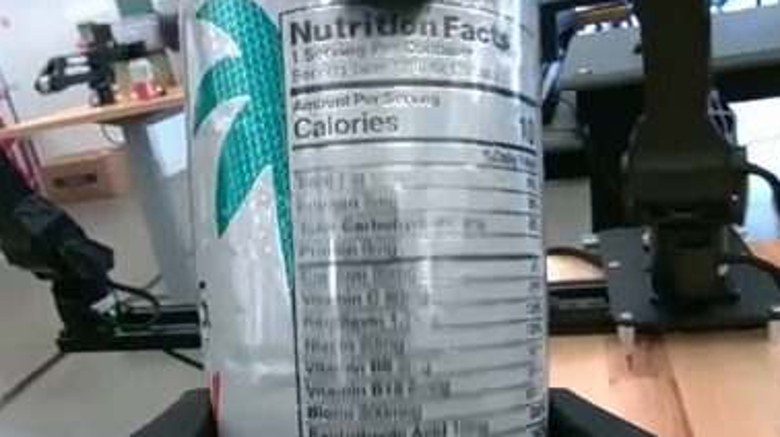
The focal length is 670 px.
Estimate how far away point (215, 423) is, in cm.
9.3
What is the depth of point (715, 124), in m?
0.465
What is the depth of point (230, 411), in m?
0.090
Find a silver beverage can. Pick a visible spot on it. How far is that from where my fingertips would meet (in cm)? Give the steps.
Where the fingertips would meet: at (387, 411), depth ≈ 10.9 cm
Silver beverage can: at (362, 110), depth ≈ 8.2 cm
Forward = object depth − fingertip depth = 8.2 − 10.9 = -2.7 cm
Right of the fingertips ≈ -0.6 cm
Down from the fingertips ≈ -4.2 cm
Distance = √(forward² + right² + down²) = √((-2.7)² + (-0.6)² + (-4.2)²) = 5.0 cm
